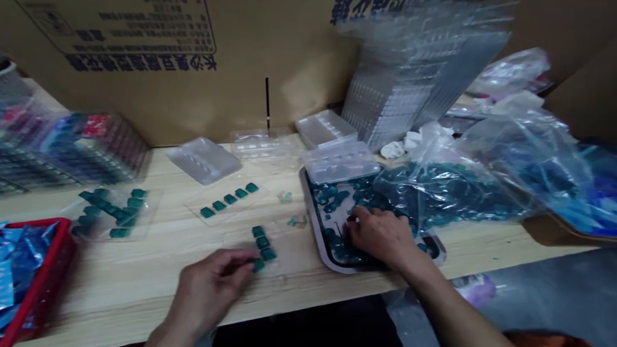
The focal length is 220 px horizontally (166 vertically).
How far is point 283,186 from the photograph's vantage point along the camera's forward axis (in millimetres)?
481

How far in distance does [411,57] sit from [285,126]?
304 mm

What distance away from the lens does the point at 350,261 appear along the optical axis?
0.353m

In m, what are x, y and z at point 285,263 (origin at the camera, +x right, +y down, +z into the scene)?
(-0.038, 0.196, 0.338)

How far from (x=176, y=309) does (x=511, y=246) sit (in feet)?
1.758

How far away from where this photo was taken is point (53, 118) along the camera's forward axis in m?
0.390

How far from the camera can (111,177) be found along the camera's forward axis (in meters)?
0.417

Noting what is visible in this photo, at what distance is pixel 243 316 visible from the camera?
0.270 metres

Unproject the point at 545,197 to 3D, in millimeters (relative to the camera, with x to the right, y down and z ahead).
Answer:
(411, 58, 424)

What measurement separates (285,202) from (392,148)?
31.6 centimetres

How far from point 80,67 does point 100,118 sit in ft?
0.357

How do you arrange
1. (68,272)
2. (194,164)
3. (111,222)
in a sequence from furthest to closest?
(194,164), (111,222), (68,272)

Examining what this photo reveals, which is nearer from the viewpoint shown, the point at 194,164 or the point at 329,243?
the point at 329,243

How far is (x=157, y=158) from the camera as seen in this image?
0.511m

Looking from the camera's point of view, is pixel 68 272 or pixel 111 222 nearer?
pixel 68 272

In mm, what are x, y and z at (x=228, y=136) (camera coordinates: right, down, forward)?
(-201, -122, 547)

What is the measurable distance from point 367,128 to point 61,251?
0.634m

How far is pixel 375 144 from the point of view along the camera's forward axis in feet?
1.827

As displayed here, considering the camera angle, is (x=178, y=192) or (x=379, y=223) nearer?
(x=379, y=223)

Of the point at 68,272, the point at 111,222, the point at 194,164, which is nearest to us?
the point at 68,272

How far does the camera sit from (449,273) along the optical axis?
347 mm

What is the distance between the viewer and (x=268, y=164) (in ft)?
1.701

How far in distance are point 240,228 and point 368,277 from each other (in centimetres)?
23.8
